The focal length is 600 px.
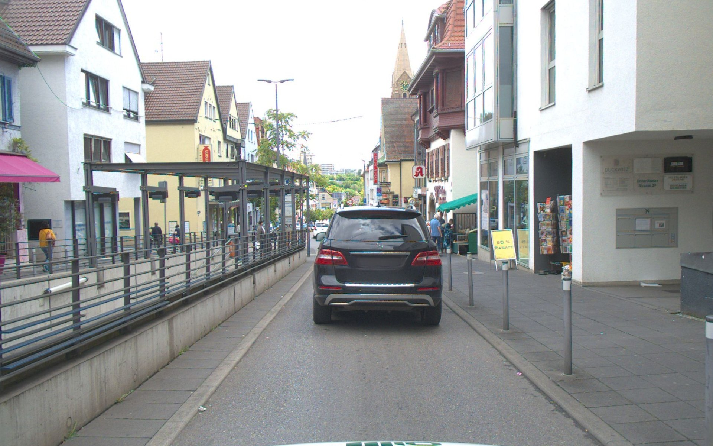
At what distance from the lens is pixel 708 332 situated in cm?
745

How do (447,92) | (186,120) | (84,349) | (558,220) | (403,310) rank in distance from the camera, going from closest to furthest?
(84,349) < (403,310) < (558,220) < (447,92) < (186,120)

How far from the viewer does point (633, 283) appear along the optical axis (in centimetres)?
1270

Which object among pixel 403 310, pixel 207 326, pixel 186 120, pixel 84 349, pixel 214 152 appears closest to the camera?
pixel 84 349

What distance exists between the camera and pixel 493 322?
8958mm

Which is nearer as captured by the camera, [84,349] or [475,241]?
[84,349]

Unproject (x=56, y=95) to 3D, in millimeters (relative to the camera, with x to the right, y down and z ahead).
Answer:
(-12545, -4846, 24609)

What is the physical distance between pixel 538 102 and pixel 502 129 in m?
2.00

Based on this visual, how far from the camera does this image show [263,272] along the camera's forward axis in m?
12.6

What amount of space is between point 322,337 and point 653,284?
8.03m

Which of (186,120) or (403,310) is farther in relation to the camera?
(186,120)

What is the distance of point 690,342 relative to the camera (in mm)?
6930

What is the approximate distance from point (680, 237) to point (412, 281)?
7.61 m

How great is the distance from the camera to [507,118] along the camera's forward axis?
17330 mm

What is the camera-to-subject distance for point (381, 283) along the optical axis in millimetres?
8119

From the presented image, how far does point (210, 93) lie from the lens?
49.9 m

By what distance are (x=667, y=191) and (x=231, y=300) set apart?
9.24 metres

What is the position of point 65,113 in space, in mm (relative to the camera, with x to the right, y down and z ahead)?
(-12199, -4127, 24667)

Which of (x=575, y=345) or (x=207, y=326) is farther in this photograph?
(x=207, y=326)

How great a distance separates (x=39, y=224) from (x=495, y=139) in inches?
750

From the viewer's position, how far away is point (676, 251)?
12.7m

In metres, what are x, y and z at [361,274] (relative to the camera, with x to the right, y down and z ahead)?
(-0.01, 0.71, 8.13)

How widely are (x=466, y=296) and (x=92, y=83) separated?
22559 millimetres
